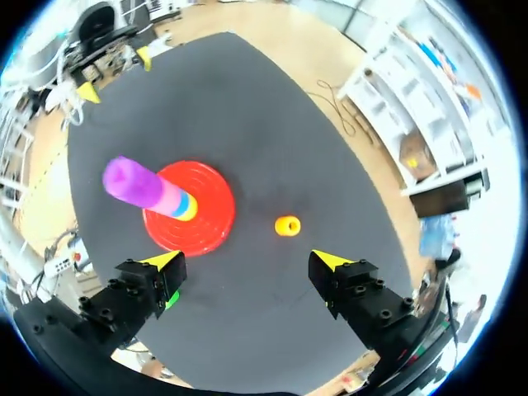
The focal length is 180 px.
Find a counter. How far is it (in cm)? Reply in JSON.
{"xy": [248, 108], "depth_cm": 35.2}
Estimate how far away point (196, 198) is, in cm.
28.2
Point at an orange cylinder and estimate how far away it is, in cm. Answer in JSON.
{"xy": [288, 225], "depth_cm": 26.3}
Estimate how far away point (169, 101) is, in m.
0.339
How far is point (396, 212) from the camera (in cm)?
111.7
